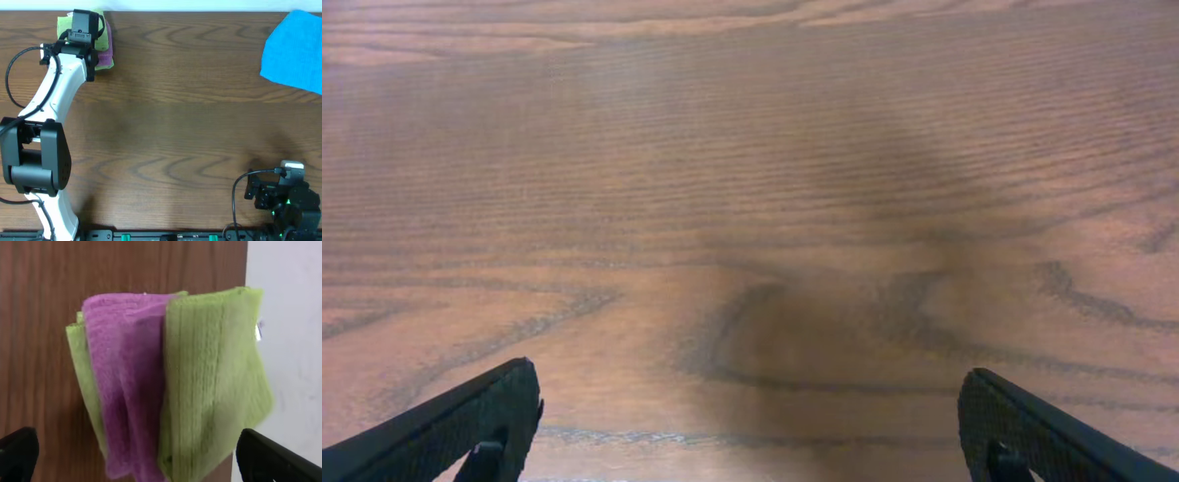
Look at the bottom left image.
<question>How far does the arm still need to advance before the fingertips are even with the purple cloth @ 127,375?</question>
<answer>68 millimetres</answer>
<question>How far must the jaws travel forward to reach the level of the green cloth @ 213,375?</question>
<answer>62 millimetres</answer>
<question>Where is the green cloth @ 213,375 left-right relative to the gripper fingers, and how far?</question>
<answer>55 millimetres to the right</answer>
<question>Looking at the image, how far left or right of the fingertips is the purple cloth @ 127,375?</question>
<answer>5 millimetres to the left</answer>
